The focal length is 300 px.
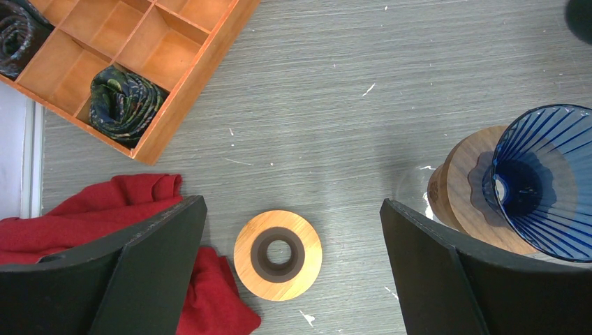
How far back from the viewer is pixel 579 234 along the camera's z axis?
0.636ft

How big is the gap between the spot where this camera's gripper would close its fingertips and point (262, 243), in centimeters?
20.9

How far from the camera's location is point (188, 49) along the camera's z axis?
40.2cm

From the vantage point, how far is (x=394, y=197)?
14.66 inches

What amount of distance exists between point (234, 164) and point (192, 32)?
175 millimetres

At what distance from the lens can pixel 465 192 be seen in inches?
8.99

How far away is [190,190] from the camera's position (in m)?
0.38

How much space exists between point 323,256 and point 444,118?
234mm

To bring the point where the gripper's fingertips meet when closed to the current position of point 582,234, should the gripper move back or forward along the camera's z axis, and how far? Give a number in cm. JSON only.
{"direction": "forward", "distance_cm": 4.3}

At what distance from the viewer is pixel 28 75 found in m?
0.35

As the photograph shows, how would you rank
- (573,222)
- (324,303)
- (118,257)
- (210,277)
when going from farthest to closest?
(324,303) > (210,277) > (573,222) > (118,257)

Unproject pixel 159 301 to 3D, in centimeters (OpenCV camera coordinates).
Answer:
(-4.6, 4.4, 10.1)

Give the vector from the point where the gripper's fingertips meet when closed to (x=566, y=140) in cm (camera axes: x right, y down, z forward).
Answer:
(18.6, -3.7, 5.3)

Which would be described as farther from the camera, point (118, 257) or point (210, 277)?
point (210, 277)

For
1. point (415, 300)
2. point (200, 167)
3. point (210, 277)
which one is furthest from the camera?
point (200, 167)

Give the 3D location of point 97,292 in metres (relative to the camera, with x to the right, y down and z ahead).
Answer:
(-0.046, 0.029, 0.070)

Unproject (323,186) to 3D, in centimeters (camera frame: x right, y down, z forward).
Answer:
(3.4, 2.1, 37.5)

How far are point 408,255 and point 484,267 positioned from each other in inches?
1.83

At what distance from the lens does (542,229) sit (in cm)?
21.1

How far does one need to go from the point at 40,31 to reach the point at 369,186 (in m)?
0.43

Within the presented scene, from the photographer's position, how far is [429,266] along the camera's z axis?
0.10 metres

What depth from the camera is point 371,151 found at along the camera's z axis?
38.2 cm

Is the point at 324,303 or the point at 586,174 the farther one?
the point at 324,303

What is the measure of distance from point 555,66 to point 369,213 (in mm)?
320

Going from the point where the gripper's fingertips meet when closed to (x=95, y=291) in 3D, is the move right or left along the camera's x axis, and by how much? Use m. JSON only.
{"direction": "left", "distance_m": 0.044}

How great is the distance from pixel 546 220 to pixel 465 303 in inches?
7.77

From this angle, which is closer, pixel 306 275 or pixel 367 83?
pixel 306 275
